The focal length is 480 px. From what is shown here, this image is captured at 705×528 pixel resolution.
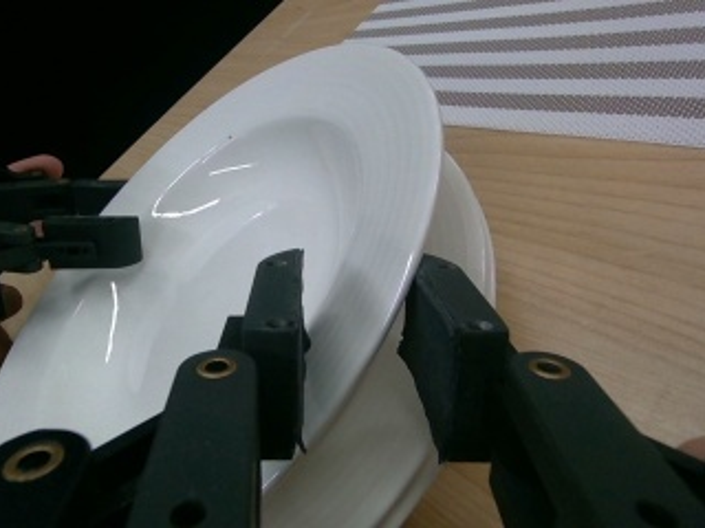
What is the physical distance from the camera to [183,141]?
24.3 centimetres

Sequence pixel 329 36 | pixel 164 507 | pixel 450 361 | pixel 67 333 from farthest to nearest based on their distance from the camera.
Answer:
pixel 329 36, pixel 67 333, pixel 450 361, pixel 164 507

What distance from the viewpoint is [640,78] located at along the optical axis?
0.214 metres

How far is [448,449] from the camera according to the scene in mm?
79

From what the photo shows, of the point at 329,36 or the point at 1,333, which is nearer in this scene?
the point at 1,333

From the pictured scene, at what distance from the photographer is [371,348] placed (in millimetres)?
87

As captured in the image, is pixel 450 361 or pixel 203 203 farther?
pixel 203 203

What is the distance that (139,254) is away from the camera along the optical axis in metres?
0.221

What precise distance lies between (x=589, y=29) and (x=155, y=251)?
245 mm

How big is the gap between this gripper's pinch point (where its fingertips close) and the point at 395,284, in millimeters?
23

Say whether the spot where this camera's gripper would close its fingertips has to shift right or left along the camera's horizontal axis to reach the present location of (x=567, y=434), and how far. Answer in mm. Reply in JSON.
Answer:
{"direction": "right", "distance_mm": 25}

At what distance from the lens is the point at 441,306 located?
0.080 m

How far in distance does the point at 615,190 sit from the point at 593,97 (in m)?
0.058

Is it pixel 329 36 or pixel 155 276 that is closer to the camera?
pixel 155 276

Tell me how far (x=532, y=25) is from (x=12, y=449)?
0.304 meters

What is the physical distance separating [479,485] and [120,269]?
7.35 inches

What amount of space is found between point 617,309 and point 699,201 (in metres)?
0.049

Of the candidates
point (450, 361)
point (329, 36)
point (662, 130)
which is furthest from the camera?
point (329, 36)

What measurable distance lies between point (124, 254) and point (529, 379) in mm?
197

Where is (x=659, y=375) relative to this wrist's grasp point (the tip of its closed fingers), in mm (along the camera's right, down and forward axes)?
(86, 25, 28)

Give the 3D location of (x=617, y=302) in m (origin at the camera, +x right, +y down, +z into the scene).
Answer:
(0.084, 0.012, 0.158)

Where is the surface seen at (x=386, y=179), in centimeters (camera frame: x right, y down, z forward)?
(0.9, -2.2, 12.6)

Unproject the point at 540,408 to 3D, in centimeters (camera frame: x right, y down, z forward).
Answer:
(2.4, 1.9, 6.4)

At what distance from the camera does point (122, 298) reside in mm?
226

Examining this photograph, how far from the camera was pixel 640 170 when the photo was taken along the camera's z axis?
185 mm

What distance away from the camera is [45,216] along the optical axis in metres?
0.246

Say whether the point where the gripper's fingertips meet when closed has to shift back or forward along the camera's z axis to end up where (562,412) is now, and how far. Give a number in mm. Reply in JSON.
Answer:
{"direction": "back", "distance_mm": 50}
